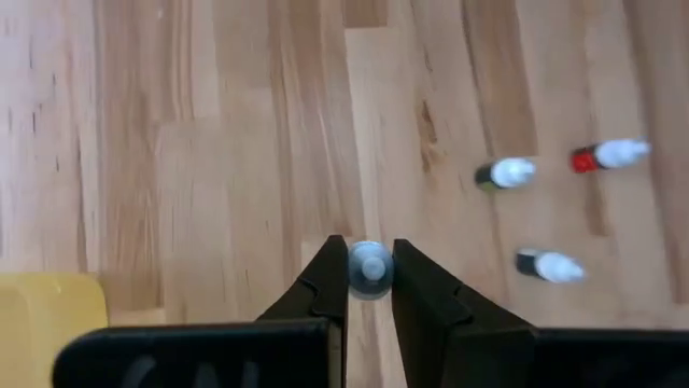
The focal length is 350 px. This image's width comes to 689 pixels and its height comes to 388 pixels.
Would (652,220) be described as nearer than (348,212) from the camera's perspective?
No

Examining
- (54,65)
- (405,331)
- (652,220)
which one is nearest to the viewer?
(405,331)

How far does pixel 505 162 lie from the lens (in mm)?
214

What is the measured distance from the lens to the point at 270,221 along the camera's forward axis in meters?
0.227

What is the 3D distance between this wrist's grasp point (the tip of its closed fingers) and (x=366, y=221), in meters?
0.124

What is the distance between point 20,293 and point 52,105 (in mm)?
127

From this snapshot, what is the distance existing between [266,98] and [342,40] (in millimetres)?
67

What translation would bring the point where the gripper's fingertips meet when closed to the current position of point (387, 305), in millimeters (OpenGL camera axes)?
(16, -53, -122)

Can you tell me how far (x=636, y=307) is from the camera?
0.249 meters

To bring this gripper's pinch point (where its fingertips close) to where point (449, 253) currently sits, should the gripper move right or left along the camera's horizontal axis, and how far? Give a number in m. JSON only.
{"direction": "right", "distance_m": 0.060}

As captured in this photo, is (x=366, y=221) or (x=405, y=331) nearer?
(x=405, y=331)

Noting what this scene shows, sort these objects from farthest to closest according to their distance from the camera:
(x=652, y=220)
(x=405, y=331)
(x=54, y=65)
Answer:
(x=652, y=220), (x=54, y=65), (x=405, y=331)

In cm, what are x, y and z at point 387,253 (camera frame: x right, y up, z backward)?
(1.1, -1.5, -9.4)

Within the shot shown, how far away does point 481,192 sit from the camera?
244 millimetres

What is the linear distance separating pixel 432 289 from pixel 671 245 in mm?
289

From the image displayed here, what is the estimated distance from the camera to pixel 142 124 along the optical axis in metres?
0.222

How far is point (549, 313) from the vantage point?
24.3cm

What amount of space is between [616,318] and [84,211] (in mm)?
366

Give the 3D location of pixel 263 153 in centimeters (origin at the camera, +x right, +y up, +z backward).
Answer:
(-5.5, 2.9, -22.9)

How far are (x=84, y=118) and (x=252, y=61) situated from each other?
0.112 meters

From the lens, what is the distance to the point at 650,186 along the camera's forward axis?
0.846ft

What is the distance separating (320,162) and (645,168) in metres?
0.243

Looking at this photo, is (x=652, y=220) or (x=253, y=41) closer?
(x=253, y=41)

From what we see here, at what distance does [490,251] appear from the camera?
24.1cm

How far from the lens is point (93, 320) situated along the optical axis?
7.67 inches

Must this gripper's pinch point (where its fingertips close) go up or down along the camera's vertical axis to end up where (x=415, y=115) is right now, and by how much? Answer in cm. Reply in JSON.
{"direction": "up", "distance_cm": 7.6}

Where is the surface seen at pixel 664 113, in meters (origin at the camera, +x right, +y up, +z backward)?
(0.243, 0.064, -0.264)
